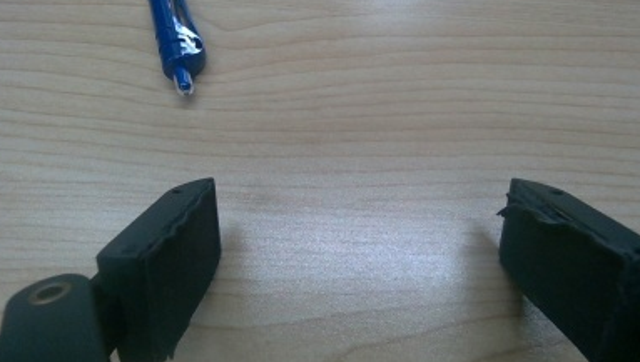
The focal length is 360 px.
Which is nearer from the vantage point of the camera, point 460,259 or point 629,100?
point 460,259

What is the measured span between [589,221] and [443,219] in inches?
1.75

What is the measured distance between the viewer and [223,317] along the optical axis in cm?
9.7

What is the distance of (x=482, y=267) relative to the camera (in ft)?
0.334

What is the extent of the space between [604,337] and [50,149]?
0.157 m

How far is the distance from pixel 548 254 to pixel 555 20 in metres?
0.123

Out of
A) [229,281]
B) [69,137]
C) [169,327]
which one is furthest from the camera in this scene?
[69,137]

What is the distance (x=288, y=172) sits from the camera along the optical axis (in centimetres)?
11.7

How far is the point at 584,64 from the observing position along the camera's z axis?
13.7 cm

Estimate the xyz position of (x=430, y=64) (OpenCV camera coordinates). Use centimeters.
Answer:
(4.2, -4.5, 13.8)

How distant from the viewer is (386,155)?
11.9 cm

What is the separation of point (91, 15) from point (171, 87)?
59 millimetres

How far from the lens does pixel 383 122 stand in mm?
126

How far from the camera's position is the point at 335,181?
115 mm

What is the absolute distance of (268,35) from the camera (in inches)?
5.79

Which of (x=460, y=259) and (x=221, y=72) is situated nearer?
(x=460, y=259)

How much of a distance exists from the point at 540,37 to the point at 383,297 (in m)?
0.124

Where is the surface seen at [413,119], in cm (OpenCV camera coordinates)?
(3.3, -2.2, 12.6)

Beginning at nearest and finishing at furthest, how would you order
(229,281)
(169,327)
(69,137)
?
(169,327) → (229,281) → (69,137)

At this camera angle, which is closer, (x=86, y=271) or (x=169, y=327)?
(x=169, y=327)

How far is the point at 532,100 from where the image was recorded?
129 millimetres

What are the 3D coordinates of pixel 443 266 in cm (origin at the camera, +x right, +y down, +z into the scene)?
(3.5, 2.4, 10.2)

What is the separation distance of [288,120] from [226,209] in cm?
3.8
